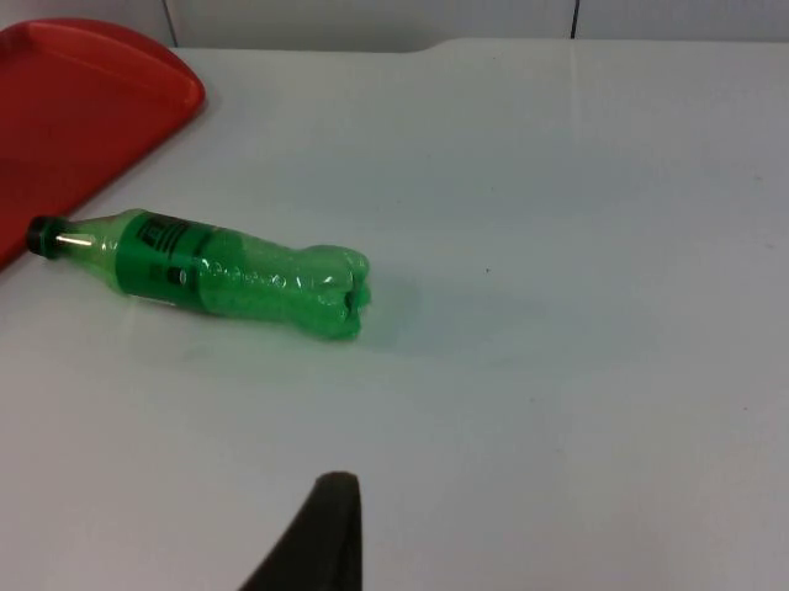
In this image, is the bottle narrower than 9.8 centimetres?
Yep.
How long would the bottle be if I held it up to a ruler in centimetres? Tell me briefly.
Somewhere around 23.8 centimetres.
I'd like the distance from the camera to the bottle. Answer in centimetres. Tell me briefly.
Approximately 46.7 centimetres.
